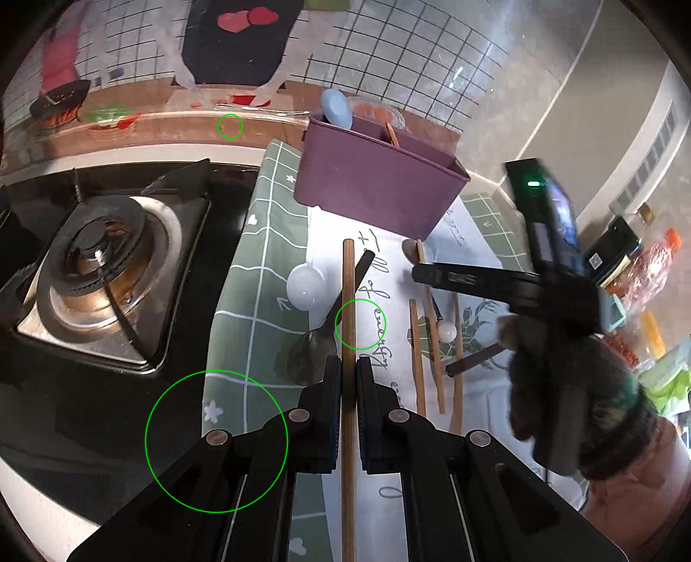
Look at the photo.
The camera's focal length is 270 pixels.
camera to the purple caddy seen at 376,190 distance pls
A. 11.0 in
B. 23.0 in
A
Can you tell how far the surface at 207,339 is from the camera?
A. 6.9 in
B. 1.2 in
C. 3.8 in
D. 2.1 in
A
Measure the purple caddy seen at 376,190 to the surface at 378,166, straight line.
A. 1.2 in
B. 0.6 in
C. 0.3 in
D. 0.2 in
A
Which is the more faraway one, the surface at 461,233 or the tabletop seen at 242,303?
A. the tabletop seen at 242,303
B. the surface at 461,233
B
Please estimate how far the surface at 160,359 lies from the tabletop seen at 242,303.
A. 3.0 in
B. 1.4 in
A
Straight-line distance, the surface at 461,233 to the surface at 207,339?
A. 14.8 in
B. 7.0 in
A
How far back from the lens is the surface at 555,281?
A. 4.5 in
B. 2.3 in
A
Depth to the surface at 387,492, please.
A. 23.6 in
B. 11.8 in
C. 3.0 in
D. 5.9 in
D
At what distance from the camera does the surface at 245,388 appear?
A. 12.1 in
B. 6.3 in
B
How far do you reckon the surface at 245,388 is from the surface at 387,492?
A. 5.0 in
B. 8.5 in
A
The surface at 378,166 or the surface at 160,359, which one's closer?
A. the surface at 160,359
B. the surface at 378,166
A
